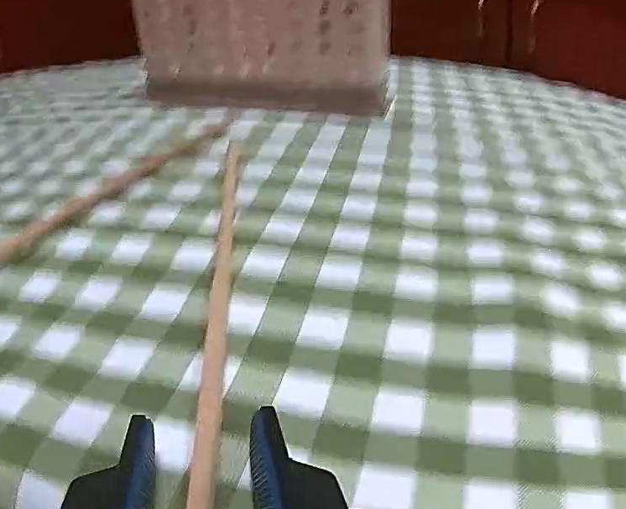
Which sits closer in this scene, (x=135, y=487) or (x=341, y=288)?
(x=135, y=487)

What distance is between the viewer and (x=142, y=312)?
174 millimetres

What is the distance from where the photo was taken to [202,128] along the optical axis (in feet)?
1.09

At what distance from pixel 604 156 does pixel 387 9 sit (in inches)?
6.93

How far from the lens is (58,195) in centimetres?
25.5

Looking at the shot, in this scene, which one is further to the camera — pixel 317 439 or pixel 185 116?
pixel 185 116

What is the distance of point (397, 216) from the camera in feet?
0.77

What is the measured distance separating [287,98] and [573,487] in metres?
0.29

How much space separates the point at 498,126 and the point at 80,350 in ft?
1.01

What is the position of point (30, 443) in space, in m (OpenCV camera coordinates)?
(-0.079, 0.054, 0.123)

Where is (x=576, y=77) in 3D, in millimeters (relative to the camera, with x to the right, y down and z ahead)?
(363, -238, 600)

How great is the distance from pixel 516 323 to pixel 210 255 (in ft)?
0.39

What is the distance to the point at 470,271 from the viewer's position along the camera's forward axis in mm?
198

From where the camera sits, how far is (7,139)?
34.5 centimetres

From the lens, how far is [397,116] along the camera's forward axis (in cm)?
35.0

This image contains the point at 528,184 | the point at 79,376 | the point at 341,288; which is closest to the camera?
the point at 79,376

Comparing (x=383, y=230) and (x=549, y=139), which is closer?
(x=383, y=230)

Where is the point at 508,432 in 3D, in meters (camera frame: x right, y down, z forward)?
(0.059, 0.049, 0.135)

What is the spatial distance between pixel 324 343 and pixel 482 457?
2.47 inches

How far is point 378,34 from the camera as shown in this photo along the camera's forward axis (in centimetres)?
31.2

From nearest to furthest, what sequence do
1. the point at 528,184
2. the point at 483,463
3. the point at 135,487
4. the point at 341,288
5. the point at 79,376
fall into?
the point at 135,487
the point at 483,463
the point at 79,376
the point at 341,288
the point at 528,184

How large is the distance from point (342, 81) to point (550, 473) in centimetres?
27.0

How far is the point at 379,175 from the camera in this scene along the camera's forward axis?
270 mm
